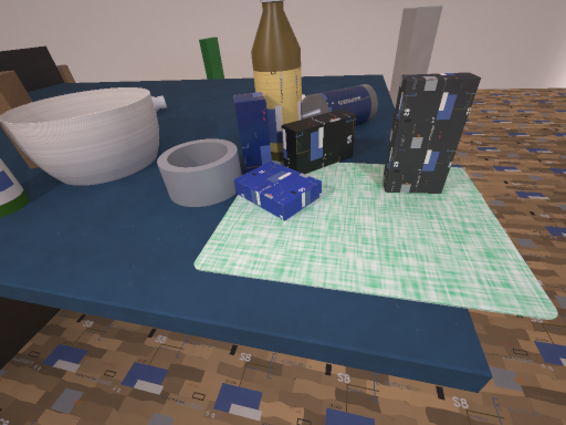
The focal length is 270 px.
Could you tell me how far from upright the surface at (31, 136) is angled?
Around 2 degrees.
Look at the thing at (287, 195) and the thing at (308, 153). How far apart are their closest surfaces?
Around 0.7 inches.
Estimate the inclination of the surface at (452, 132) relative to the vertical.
Around 0 degrees.
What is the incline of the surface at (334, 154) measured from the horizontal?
Around 90 degrees.
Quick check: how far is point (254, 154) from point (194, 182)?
Around 3.6 inches.
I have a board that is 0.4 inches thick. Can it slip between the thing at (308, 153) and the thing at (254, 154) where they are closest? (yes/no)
Yes.
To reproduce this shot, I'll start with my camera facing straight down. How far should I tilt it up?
Around 54 degrees.
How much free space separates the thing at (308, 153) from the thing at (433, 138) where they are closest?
Around 3.0 inches.
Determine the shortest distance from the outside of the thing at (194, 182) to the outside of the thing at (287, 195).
Around 0.2 inches.
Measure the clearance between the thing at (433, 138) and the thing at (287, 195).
Around 3.0 inches.
